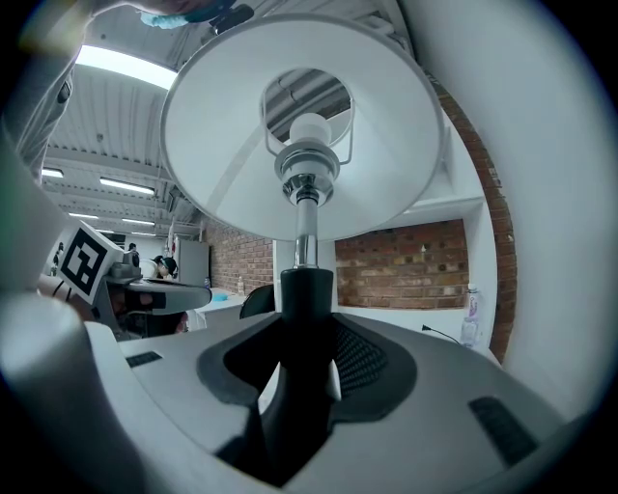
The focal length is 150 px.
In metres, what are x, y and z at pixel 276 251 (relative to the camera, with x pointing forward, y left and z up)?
(0.825, 0.192, -0.038)

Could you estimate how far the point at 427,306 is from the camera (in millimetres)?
600

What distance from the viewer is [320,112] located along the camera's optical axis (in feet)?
3.648

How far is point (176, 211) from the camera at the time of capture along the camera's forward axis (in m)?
3.139

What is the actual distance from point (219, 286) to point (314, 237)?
2.427m

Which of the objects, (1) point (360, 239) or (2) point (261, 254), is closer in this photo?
(1) point (360, 239)

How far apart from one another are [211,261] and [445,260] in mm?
2924

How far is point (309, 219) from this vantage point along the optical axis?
114 mm

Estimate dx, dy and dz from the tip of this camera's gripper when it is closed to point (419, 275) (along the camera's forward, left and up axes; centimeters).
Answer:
(53.6, -57.2, -10.6)

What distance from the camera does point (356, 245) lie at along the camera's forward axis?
0.854 metres

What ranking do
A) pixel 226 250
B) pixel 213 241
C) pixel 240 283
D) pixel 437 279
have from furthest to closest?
pixel 213 241 > pixel 226 250 > pixel 240 283 > pixel 437 279

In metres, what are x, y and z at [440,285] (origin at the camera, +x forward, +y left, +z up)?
(0.574, -0.656, -0.203)

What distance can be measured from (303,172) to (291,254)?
32.35 inches

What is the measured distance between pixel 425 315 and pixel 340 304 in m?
0.491

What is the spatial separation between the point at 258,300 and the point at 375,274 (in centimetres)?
66.8

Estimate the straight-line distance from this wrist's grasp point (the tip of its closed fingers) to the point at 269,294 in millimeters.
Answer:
799

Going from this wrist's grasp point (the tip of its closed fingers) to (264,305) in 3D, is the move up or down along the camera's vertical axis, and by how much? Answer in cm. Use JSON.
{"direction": "down", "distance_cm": 30.1}

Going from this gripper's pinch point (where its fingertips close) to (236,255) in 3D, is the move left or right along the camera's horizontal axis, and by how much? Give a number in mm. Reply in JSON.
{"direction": "left", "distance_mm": 923}

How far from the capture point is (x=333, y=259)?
827 mm

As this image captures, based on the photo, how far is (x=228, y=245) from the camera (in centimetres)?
187.3

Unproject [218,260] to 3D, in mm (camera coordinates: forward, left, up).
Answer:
(2062, 1431, -241)

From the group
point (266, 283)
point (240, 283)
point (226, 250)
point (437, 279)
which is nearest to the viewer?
point (437, 279)

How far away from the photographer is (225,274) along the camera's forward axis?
1.880 metres

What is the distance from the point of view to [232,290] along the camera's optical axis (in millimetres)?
1728

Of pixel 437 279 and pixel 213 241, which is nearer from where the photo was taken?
pixel 437 279

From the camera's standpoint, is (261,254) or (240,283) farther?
(240,283)

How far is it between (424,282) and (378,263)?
0.267 m
